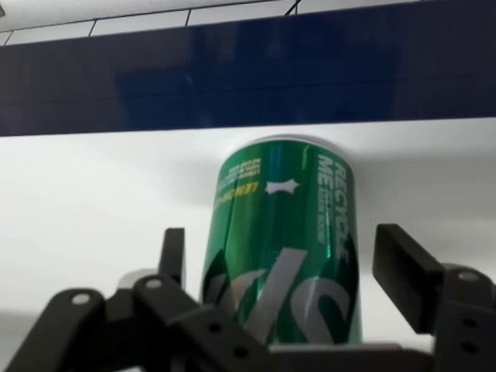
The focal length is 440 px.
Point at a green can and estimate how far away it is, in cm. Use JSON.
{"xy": [282, 262], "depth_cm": 14.1}
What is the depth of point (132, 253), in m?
0.29
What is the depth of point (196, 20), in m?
0.85
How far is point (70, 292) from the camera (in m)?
0.12
